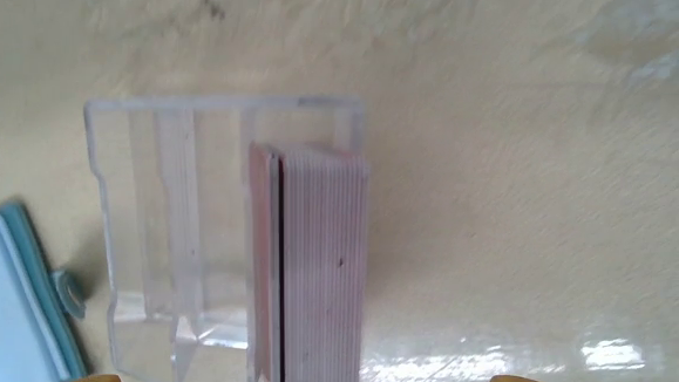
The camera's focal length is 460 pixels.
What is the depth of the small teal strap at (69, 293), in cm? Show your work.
True size: about 2.7 cm
Edge pixels: (60, 270), (79, 318)
Size in pixels = sqrt((79 - 60)^2 + (318 - 270)^2) = 52 px
Depth = focal length * true size / size in pixels = 460 * 2.7 / 52 = 23.9 cm
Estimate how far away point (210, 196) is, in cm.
20.1
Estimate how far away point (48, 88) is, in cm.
21.5
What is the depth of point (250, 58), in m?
0.18
